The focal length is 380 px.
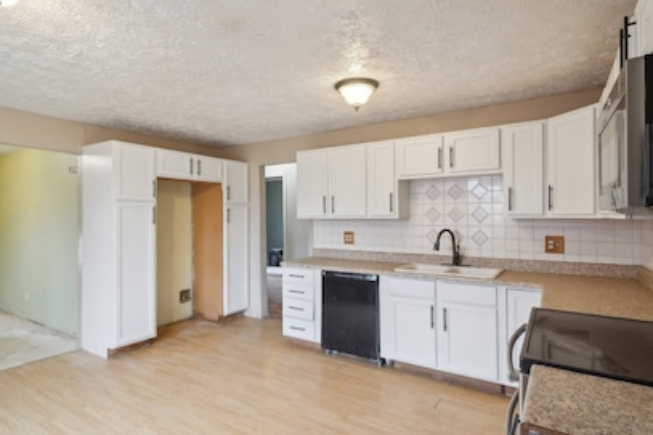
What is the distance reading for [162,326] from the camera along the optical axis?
176 inches

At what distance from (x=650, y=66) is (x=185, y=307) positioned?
4.89m

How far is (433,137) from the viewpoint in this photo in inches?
131

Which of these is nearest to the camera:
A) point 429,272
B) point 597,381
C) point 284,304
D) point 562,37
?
point 597,381

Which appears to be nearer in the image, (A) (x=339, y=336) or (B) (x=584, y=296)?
(B) (x=584, y=296)

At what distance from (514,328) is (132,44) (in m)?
3.07

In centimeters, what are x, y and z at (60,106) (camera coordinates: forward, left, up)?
(325, 230, 95)

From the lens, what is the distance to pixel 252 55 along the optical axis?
2.28m

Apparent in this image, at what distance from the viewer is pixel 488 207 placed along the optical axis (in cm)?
333

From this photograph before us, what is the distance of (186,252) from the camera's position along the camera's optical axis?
4807 millimetres

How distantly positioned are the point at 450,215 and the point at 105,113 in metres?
3.34

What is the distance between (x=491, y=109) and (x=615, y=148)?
7.15ft

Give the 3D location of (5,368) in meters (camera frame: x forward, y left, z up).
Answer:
(3.29, 2.83, -1.34)

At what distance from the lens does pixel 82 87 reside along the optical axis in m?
2.79

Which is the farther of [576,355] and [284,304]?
[284,304]

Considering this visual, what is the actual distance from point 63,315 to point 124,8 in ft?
12.5

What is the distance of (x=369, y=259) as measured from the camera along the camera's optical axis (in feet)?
13.1

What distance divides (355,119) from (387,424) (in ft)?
8.91

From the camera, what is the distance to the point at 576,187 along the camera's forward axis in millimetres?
2630

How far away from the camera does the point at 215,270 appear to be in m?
4.68

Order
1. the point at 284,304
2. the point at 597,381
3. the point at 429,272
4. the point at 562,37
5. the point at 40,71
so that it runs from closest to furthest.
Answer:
the point at 597,381 → the point at 562,37 → the point at 40,71 → the point at 429,272 → the point at 284,304

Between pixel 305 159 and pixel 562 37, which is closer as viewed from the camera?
pixel 562 37

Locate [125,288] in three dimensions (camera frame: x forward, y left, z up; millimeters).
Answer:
(3616, 1938, -688)
